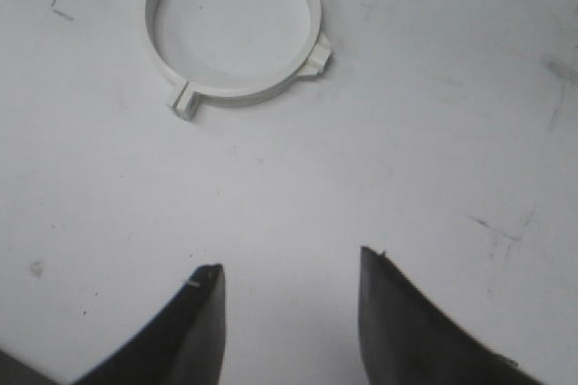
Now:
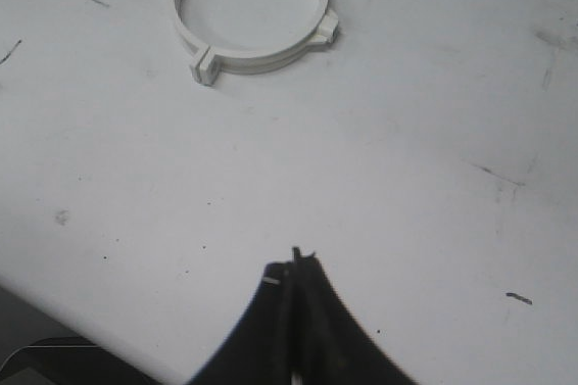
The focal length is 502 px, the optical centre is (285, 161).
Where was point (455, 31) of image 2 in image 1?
[460, 59]
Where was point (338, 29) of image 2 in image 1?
[331, 56]
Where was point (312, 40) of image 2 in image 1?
[302, 72]
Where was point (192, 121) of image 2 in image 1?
[170, 162]
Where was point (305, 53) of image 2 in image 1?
[294, 83]
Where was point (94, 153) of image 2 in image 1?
[64, 199]
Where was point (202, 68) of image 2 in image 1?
[180, 108]
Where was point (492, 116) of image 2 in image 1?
[492, 163]
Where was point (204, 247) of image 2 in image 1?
hidden
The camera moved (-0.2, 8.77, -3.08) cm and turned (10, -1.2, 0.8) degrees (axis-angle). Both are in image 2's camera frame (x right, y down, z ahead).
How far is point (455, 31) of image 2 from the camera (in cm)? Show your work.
In image 1: (460, 59)
Lens distortion: small
Corrected for the turn = (460, 59) rotated by (-10, 1.2, -0.8) degrees = (467, 145)
Shift in y = 145 - 31 = 114 px
Pixels from centre = 145 - 161 = -16 px
Depth = (focal length * move down - pixels from centre * move ahead) / shift = (502 * 8.77 - (-16) * (-3.08)) / 114 = (4402.54 - 49.28) / 114 = 4353.26 / 114 = 38.2 cm
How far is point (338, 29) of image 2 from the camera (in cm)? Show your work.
In image 1: (331, 56)
Lens distortion: small
Corrected for the turn = (331, 56) rotated by (-10, 1.2, -0.8) degrees = (340, 144)
Shift in y = 144 - 29 = 115 px
Pixels from centre = 144 - 161 = -17 px
Depth = (focal length * move down - pixels from centre * move ahead) / shift = (502 * 8.77 - (-17) * (-3.08)) / 115 = (4402.54 - 52.36) / 115 = 4350.18 / 115 = 37.8 cm
